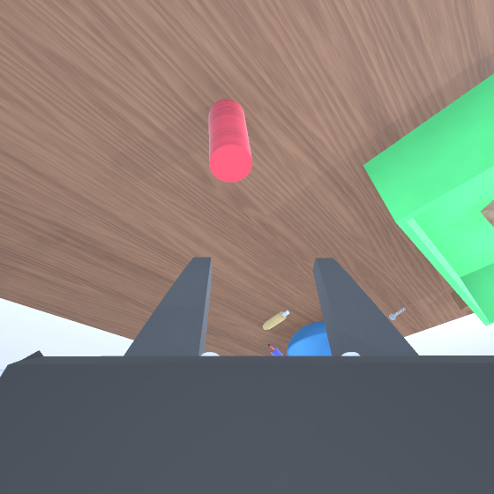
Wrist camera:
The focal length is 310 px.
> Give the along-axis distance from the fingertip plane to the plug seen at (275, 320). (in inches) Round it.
approximately 6 in
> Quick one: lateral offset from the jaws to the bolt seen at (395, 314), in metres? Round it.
right: 0.21 m
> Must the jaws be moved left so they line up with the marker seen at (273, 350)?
no
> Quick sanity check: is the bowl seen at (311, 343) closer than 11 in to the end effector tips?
no
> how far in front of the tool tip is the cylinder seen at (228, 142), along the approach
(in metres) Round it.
approximately 0.07 m
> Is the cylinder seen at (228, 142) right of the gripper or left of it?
left
